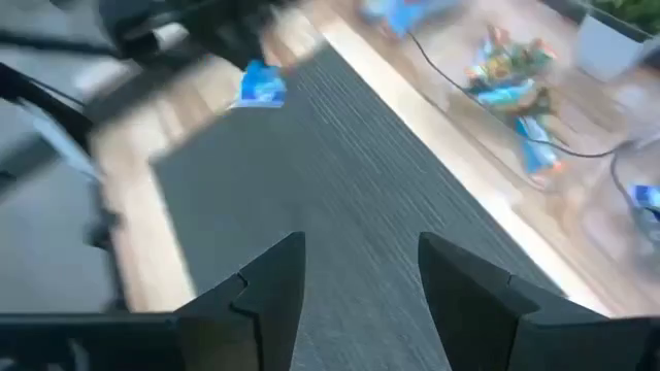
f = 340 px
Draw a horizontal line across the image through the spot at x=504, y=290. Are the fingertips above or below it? above
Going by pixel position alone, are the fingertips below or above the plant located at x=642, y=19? below
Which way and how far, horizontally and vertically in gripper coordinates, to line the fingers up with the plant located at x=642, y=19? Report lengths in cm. 30.6 cm to the right; 9.7 cm up
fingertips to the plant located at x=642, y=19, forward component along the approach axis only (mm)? roughly 282 mm
